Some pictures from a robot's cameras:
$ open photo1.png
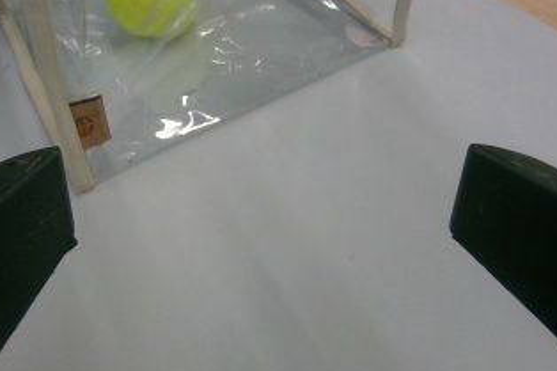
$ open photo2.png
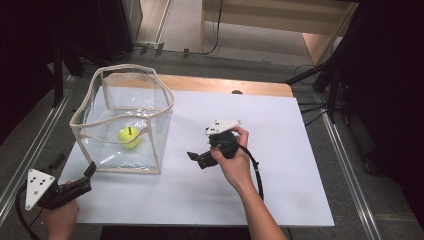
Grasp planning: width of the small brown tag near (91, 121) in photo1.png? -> Roughly 1.6 centimetres.
